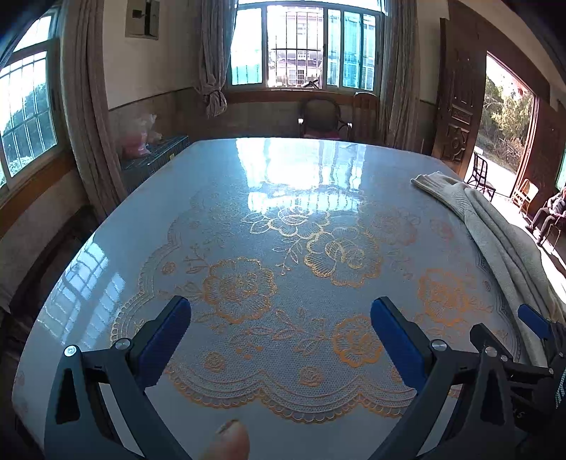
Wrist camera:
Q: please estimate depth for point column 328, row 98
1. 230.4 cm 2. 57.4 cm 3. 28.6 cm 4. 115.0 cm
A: 1
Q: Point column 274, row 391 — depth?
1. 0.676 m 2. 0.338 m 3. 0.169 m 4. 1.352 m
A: 3
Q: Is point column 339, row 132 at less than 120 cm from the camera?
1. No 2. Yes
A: 1
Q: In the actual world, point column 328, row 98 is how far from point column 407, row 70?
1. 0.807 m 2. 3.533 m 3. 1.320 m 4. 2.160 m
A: 3
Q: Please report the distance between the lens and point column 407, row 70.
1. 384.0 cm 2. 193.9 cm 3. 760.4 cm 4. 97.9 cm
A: 2
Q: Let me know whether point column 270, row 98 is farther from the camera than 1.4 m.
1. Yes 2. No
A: 1
